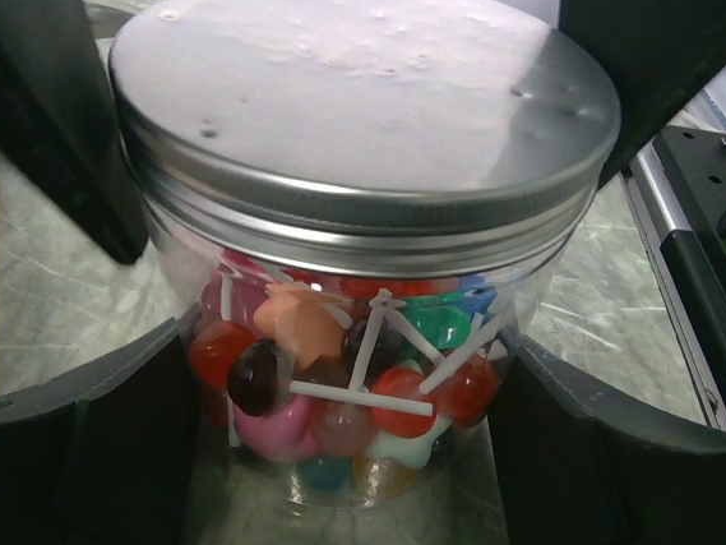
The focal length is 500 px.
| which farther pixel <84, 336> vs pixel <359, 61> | Pixel <84, 336> |
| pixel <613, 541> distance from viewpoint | 2.6 inches |
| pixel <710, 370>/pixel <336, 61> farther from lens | Pixel <710, 370> |
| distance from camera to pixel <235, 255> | 2.6 inches |
